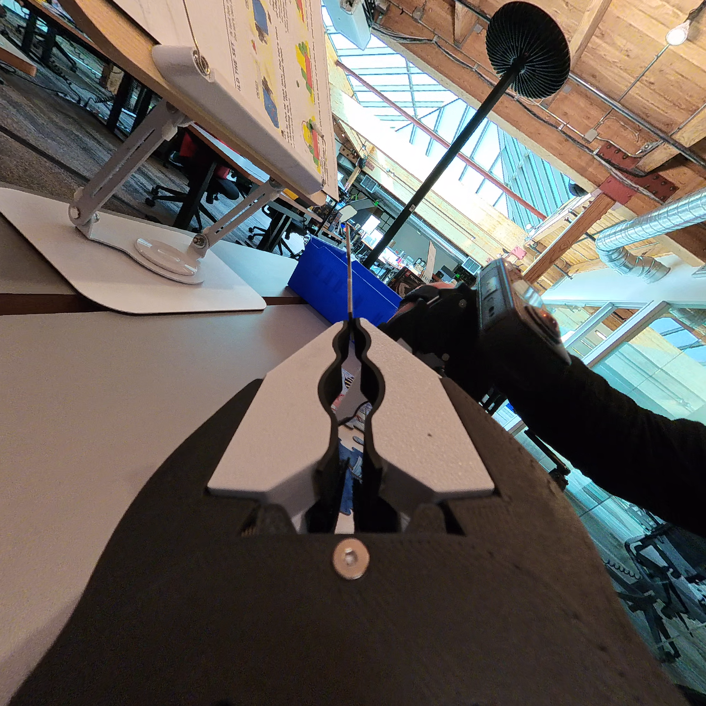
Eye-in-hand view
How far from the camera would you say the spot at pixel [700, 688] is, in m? 2.02 m.
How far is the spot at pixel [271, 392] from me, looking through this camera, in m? 0.09 m.
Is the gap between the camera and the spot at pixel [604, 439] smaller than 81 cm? Yes.
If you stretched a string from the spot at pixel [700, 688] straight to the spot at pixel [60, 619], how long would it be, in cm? 382 cm.
